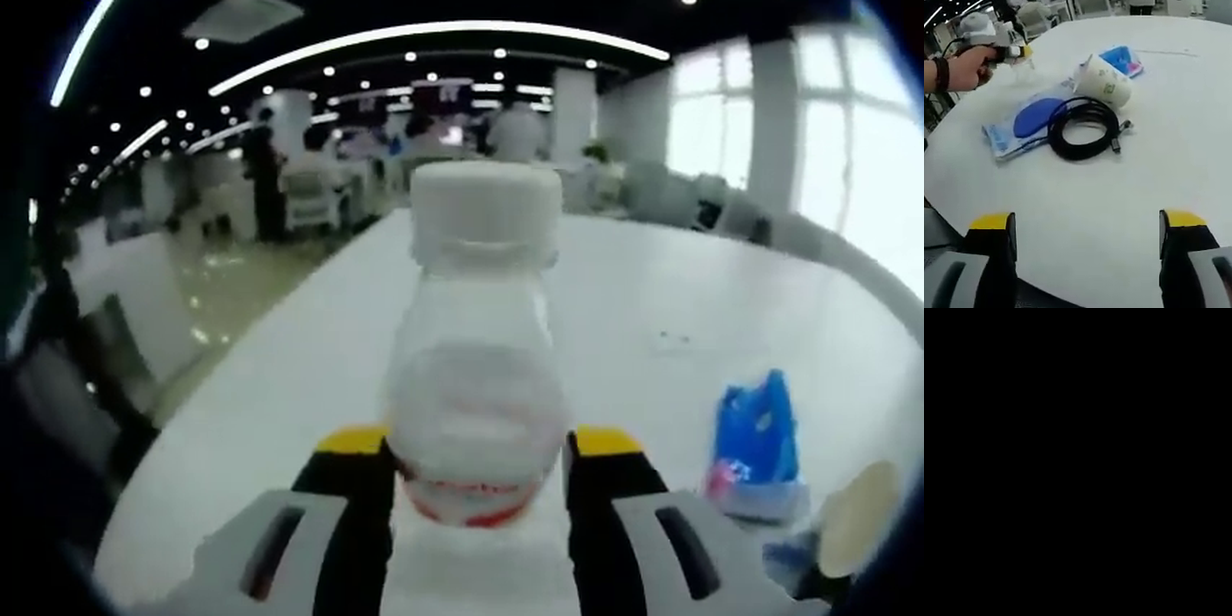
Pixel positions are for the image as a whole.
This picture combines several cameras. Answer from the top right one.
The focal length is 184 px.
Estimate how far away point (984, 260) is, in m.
0.06
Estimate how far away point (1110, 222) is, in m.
0.18
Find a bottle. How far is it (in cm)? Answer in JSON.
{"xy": [1024, 63], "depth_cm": 43.0}
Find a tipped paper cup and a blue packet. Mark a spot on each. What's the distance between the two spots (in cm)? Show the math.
Tipped paper cup: pixel (1104, 83), depth ~ 26.6 cm
Blue packet: pixel (1122, 62), depth ~ 39.1 cm
Gap in the image plane ~ 10.6 cm
Depth gap = 39.1 - 26.6 = 12.5 cm
Distance = sqrt(gap in the image plane**2 + depth gap**2) = sqrt(10.6**2 + 12.5**2) = 16.4 cm
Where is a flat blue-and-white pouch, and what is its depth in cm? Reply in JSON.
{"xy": [1023, 123], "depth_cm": 32.0}
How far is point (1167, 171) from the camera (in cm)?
20.9
